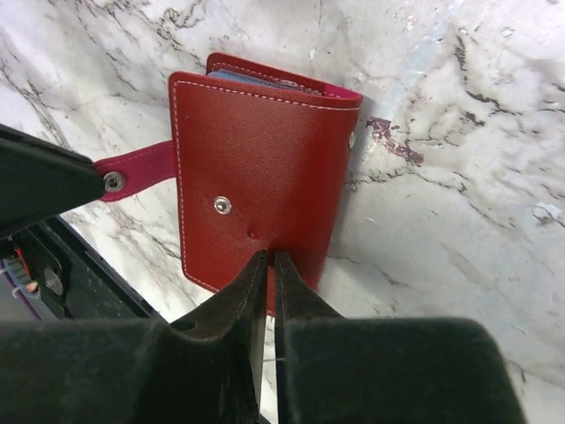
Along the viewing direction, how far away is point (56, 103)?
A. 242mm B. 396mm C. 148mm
A
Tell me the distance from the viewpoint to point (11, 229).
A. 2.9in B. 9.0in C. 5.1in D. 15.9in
C
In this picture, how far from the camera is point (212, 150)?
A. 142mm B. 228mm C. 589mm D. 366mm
A
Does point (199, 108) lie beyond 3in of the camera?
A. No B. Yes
B
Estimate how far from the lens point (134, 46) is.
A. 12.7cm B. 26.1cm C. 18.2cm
C
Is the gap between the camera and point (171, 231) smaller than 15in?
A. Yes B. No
A
